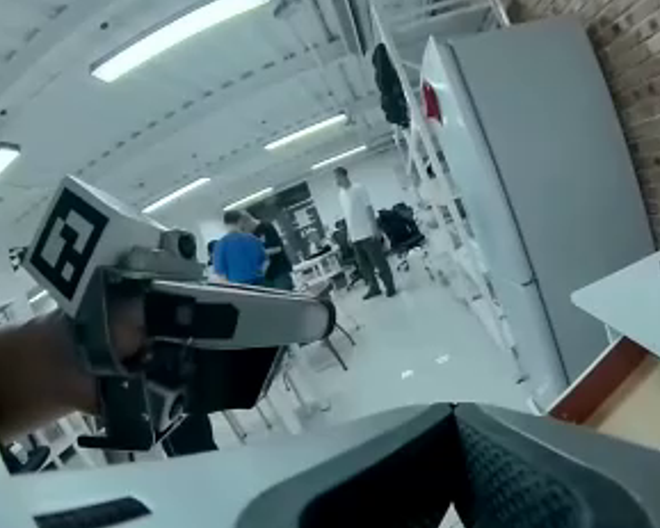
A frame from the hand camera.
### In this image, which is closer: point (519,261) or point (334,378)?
Point (519,261).

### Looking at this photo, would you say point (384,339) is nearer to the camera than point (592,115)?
No.

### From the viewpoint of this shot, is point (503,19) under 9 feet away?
Yes.

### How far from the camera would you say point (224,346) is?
Approximately 0.7 feet.

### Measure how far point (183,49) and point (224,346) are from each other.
Approximately 10.9 feet.

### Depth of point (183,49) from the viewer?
Approximately 8.9 feet.

